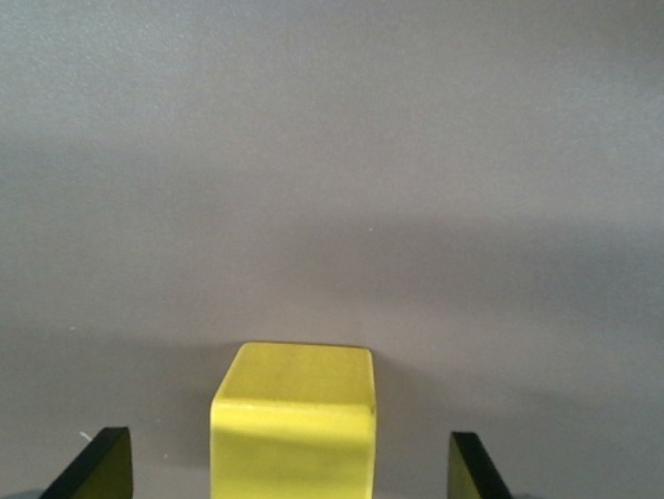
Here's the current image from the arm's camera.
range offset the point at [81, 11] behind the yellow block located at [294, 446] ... 2.7 cm.
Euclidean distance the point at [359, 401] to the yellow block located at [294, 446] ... 2.4 cm.
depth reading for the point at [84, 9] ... 18.6 cm.
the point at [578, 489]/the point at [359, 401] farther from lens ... The point at [578, 489].
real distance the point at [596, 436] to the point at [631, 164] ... 10.6 cm.
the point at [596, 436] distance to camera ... 21.2 cm.
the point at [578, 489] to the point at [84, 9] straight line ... 26.0 cm.
